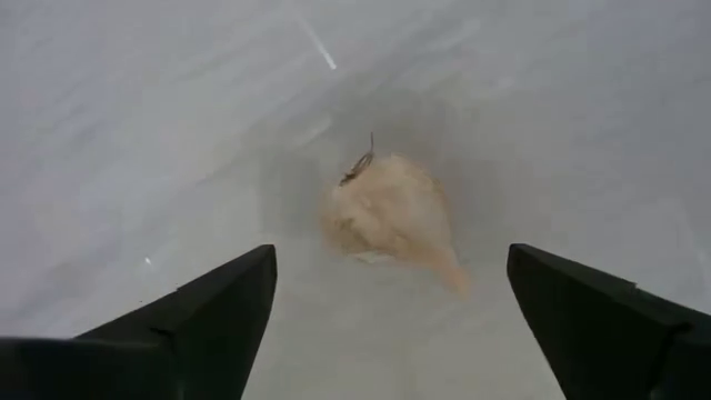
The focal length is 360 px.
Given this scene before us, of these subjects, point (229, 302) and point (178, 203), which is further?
point (178, 203)

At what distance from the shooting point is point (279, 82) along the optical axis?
147 millimetres

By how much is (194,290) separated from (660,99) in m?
0.18

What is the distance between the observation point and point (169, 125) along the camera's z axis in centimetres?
15.1

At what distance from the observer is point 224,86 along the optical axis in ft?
0.48

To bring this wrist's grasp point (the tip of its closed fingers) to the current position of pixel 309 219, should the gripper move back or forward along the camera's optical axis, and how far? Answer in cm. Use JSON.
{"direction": "forward", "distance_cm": 4.8}

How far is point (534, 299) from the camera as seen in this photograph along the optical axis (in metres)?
0.09

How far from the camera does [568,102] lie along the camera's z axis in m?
0.14

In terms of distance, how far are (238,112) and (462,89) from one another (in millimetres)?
93

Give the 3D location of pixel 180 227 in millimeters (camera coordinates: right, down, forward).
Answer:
(-79, 11, 160)

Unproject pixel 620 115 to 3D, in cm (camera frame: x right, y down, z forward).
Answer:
(10.7, -3.6, 14.6)

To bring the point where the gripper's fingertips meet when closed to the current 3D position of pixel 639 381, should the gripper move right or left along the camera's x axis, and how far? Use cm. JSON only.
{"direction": "right", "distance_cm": 3.9}

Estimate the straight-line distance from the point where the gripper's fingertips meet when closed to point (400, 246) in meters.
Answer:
0.02

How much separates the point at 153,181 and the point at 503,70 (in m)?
0.15

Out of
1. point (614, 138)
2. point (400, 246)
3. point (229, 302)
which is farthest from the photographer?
point (614, 138)

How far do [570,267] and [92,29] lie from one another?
0.622 ft

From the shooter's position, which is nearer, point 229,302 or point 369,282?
point 229,302

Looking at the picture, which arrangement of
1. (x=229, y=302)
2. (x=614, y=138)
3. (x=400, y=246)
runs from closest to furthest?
(x=229, y=302), (x=400, y=246), (x=614, y=138)

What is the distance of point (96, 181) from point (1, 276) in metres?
0.07

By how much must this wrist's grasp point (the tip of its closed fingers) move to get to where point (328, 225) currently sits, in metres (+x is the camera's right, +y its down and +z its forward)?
(-0.021, -0.011, 0.021)

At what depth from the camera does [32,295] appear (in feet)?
0.55

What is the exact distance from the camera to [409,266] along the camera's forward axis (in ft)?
0.53

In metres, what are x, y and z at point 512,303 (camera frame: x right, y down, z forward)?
(0.070, 0.046, 0.164)

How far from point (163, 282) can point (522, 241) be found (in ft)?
0.54

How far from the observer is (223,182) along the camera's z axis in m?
0.15

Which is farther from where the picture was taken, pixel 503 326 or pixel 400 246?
pixel 503 326

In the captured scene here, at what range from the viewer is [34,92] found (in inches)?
5.89
